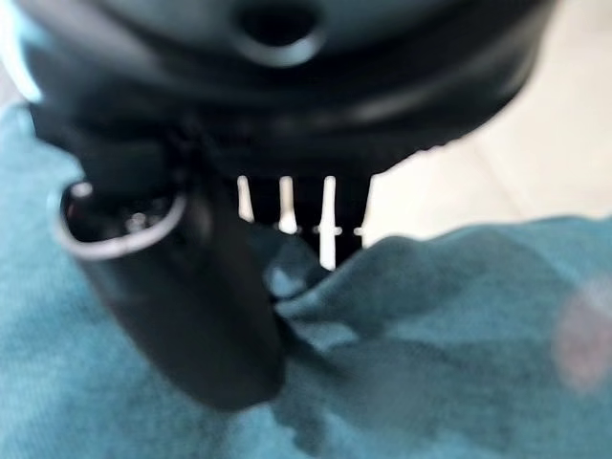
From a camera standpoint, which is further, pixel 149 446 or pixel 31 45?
pixel 149 446

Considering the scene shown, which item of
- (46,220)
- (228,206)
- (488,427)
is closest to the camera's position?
(228,206)

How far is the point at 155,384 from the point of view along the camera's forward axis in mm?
118

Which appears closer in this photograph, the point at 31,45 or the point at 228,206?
the point at 31,45

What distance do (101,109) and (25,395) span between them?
13.1 cm

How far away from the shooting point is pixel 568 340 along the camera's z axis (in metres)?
0.109

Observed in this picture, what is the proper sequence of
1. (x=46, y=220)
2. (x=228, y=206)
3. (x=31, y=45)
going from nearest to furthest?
(x=31, y=45) < (x=228, y=206) < (x=46, y=220)

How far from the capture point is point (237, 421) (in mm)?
114

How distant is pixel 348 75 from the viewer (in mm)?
48

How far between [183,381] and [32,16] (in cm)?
8.8

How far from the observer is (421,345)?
11.3 cm

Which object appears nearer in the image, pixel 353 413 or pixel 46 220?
pixel 353 413

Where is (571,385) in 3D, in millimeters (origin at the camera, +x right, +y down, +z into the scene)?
(98, 54, 104)

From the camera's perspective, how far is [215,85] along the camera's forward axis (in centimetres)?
4.7

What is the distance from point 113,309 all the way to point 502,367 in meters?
0.131

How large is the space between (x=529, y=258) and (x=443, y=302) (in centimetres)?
4.0

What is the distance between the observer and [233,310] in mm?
78

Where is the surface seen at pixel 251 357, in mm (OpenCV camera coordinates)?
(-16, 37, 90)

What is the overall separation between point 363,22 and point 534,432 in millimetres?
137

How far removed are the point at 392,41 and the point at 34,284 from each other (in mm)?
170

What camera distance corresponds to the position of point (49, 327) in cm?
12.6

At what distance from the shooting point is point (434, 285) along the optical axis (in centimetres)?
11.6

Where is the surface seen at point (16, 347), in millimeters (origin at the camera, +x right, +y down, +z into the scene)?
(-123, 47, 122)
